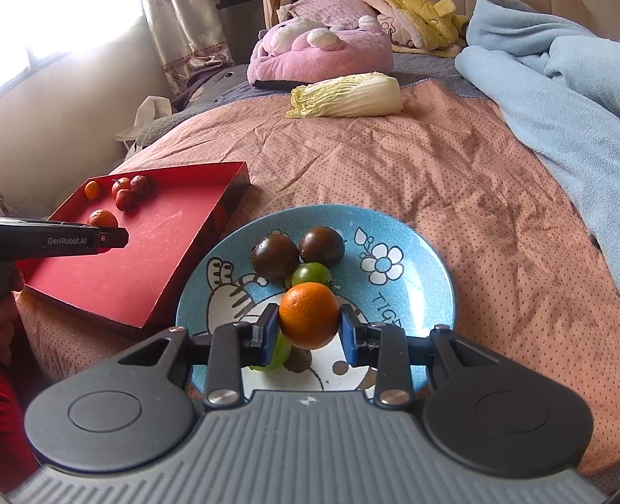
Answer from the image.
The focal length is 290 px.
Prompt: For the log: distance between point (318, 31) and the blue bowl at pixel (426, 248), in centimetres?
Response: ~51.3 centimetres

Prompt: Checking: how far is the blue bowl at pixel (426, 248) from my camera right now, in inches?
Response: 8.5 inches from the camera.

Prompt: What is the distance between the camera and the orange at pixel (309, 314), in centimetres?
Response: That's 12.3 centimetres.

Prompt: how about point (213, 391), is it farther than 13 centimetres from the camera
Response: No.

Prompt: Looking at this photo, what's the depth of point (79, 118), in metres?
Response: Roughly 0.952 metres from the viewpoint.

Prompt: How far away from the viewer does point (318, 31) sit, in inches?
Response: I'd estimate 18.8 inches.

